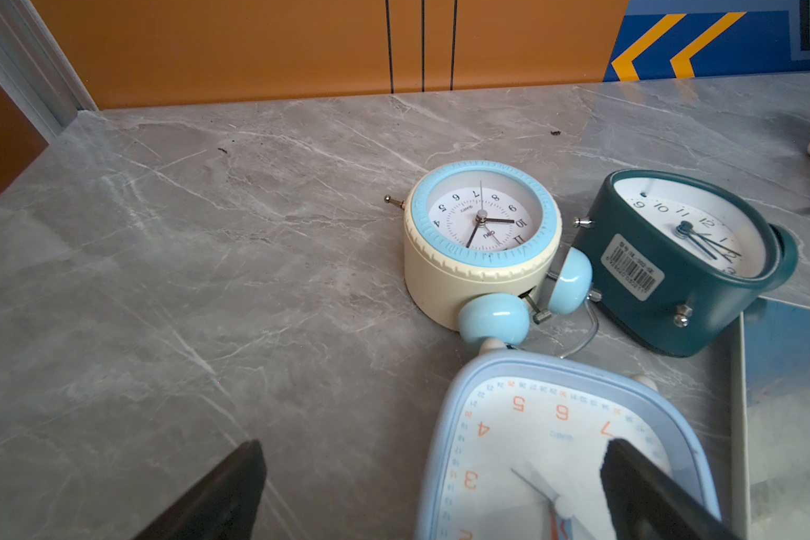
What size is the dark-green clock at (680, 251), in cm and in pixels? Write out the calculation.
Physical span ≈ 9.6 cm
Edges: (622, 330), (726, 190)
Apparent span = √((726 − 622)² + (330 − 190)²) = 174 px
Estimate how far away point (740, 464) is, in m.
0.150
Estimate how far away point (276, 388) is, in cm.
17.1
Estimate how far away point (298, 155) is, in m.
0.300
